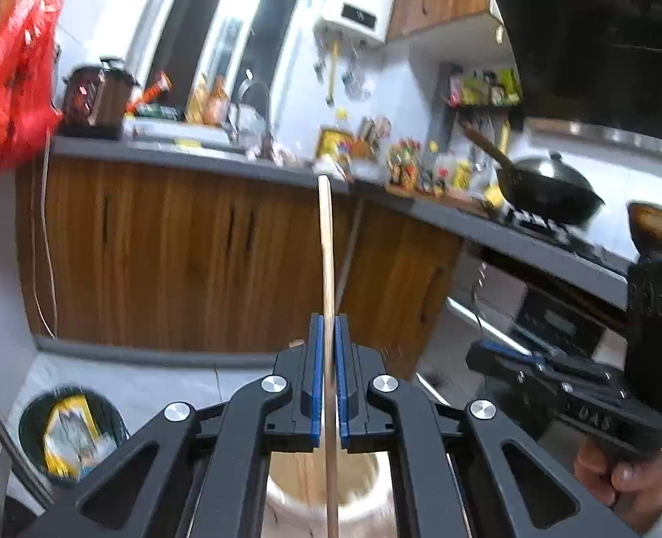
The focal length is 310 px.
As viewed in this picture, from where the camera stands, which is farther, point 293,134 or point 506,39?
point 293,134

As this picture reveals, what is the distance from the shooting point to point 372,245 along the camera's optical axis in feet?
3.320

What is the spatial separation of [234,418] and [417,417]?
46 millimetres

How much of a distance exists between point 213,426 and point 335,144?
1426 millimetres

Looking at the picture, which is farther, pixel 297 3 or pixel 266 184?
pixel 297 3

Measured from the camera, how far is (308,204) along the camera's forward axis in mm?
1000

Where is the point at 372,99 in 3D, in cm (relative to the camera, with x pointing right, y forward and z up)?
(22.7, 147.6, 90.9)

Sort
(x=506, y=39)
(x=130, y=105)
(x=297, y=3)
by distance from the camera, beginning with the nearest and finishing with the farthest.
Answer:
(x=506, y=39) → (x=130, y=105) → (x=297, y=3)

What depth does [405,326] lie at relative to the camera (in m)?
0.835

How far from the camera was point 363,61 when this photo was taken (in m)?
1.367

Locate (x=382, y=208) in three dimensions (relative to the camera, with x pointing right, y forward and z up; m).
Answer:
(0.165, 0.965, 0.193)

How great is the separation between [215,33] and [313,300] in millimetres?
1424

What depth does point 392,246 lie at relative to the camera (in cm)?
91.2

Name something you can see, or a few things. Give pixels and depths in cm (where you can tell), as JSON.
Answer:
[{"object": "wok", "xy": [546, 192], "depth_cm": 62.6}, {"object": "cream ceramic holder", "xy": [325, 488]}, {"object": "black bin", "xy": [69, 428]}, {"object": "grey counter", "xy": [190, 151], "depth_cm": 78.2}, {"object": "wooden chopstick", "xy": [326, 242]}]

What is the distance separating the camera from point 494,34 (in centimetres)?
80.8

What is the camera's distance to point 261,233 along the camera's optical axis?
975mm

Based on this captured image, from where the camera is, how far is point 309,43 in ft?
4.148

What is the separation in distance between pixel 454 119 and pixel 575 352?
1.312 meters
